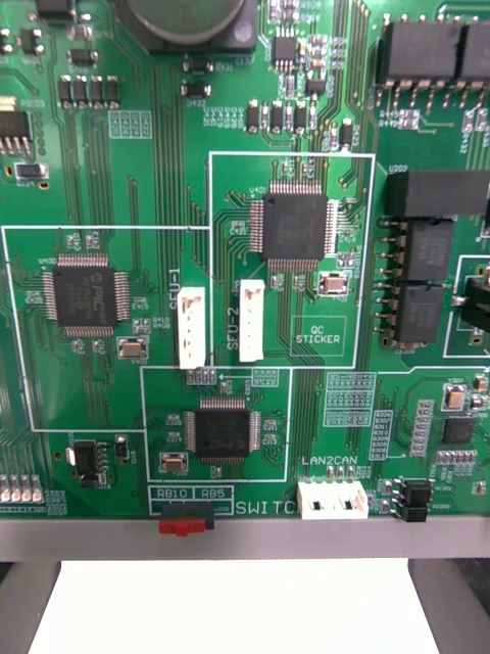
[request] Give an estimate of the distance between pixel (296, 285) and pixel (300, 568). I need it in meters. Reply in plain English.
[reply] Pixel (296, 285) and pixel (300, 568) sit about 0.203 meters from each other.
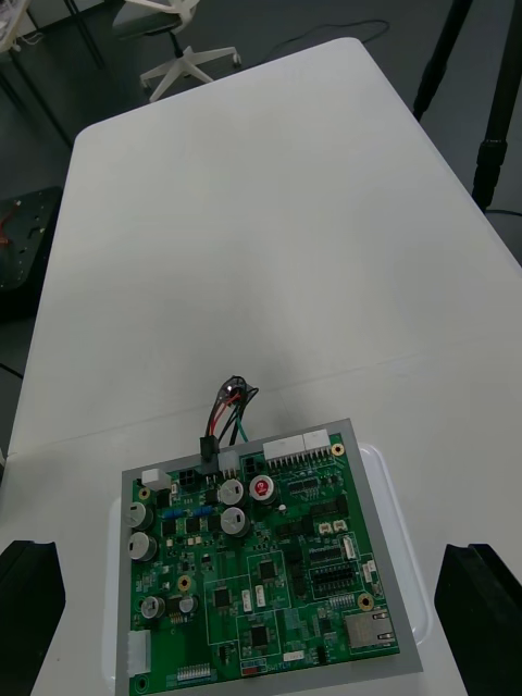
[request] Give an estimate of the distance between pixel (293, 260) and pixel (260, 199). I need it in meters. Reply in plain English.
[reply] Pixel (293, 260) and pixel (260, 199) sit about 0.168 meters from each other.
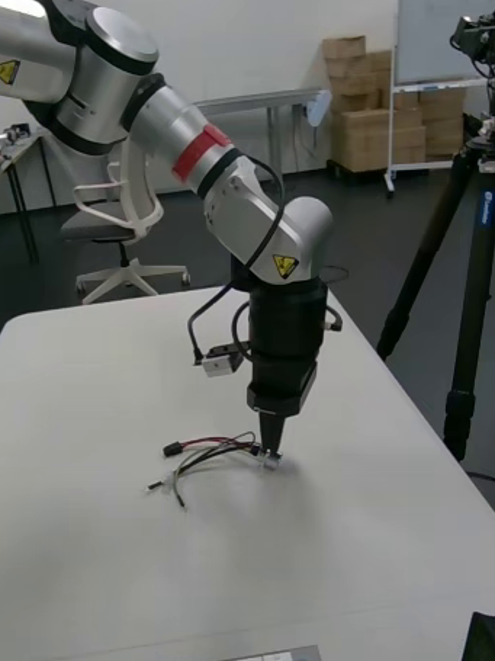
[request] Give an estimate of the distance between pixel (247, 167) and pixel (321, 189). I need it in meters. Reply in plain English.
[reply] Pixel (247, 167) and pixel (321, 189) sit about 4.232 meters from each other.
